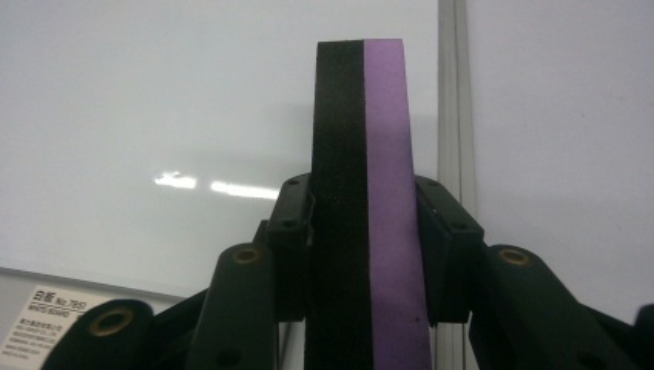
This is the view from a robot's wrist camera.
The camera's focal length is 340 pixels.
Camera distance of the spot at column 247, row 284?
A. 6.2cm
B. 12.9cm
A.
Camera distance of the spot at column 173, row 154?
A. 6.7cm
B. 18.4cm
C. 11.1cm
B.
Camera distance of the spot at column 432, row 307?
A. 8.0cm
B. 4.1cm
A.
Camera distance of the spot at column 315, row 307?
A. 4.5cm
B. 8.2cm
B.
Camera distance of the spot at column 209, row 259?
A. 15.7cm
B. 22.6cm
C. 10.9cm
A.
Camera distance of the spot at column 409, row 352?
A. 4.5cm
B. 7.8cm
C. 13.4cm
B.
